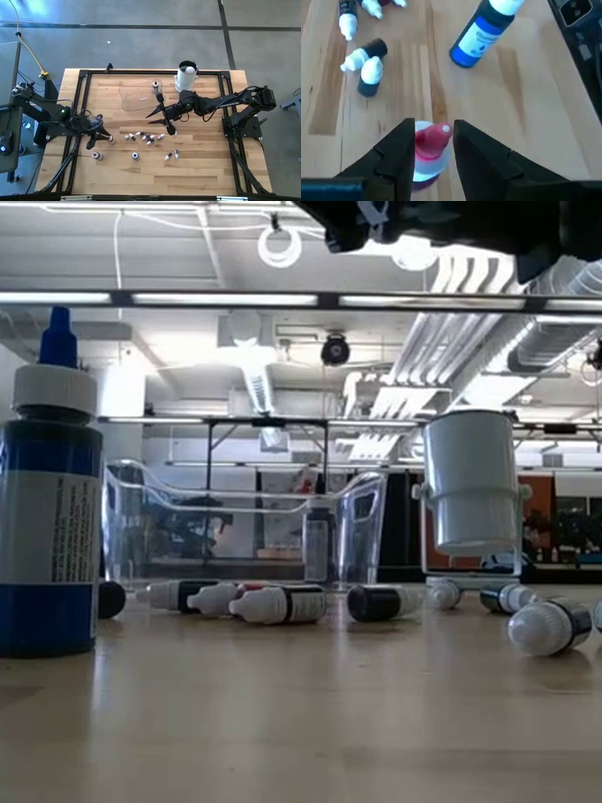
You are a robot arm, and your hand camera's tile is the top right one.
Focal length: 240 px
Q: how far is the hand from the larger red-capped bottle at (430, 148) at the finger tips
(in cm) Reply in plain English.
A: The gap between the jaw tips and the larger red-capped bottle at (430, 148) is about 1.0 cm.
